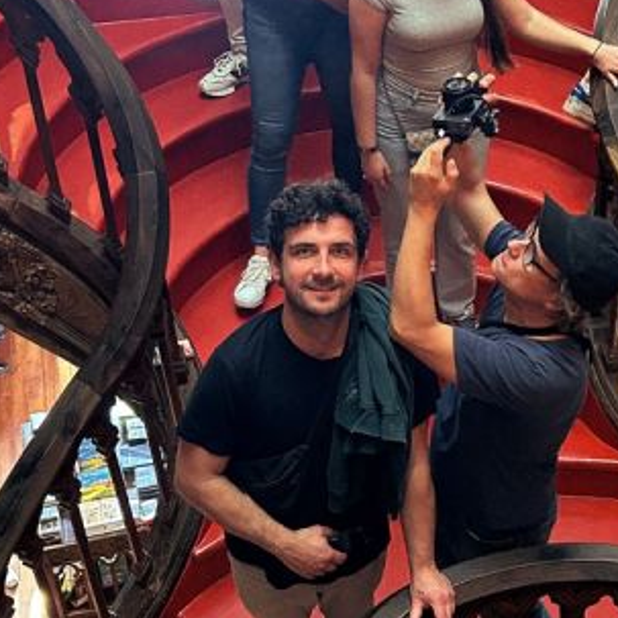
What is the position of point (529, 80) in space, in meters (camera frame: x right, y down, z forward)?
(0.82, -0.85, 4.33)

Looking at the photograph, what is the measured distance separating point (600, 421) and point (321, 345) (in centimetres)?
151

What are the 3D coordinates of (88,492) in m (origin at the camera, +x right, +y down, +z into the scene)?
(-1.27, 1.07, 6.87)

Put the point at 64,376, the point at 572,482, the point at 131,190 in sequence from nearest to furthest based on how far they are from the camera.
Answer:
the point at 131,190 → the point at 572,482 → the point at 64,376

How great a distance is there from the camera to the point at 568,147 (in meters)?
4.14

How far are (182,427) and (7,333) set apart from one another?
7662 millimetres

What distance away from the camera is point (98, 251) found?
341cm

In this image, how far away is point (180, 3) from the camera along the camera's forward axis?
460cm

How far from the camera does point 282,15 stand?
11.4 ft

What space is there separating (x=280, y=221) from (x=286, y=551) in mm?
658

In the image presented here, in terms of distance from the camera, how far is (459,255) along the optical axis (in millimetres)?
3311

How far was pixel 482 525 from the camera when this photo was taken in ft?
8.30

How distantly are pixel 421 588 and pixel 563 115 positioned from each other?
2.35 meters

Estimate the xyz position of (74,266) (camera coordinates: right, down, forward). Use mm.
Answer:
(-670, -121, 3446)

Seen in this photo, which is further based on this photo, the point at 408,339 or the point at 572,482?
the point at 572,482

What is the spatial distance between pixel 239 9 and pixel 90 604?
4176mm

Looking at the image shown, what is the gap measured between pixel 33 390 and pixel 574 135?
20.4 ft

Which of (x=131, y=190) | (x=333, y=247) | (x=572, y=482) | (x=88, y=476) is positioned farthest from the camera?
(x=88, y=476)

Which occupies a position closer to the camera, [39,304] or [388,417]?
[388,417]

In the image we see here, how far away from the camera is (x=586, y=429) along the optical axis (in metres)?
3.55

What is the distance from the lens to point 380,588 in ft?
10.6

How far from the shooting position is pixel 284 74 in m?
3.54

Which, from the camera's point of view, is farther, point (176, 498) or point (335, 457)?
point (176, 498)
